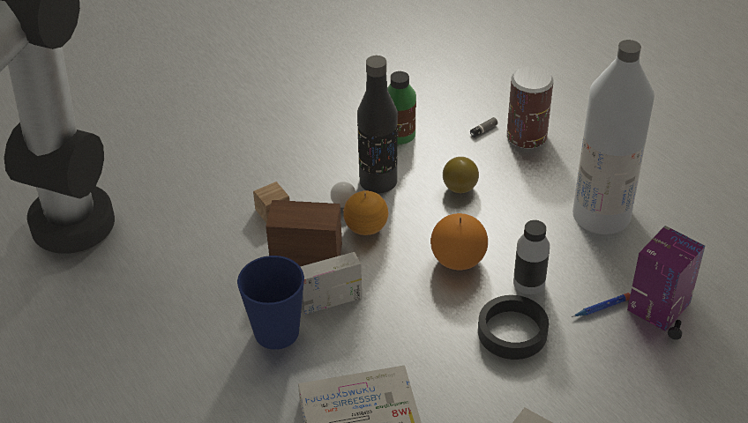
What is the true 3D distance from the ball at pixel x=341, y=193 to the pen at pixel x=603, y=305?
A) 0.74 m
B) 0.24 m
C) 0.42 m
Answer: C) 0.42 m
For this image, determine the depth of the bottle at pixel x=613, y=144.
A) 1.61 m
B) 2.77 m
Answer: A) 1.61 m
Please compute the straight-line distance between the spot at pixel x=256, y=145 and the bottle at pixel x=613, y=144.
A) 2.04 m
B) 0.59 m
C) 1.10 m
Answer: B) 0.59 m
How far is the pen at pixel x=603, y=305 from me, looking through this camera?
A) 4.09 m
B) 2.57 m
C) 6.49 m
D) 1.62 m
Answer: D) 1.62 m
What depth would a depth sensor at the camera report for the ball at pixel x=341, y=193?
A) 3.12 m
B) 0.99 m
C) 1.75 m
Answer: C) 1.75 m
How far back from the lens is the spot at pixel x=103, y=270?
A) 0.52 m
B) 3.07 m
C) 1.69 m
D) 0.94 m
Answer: C) 1.69 m
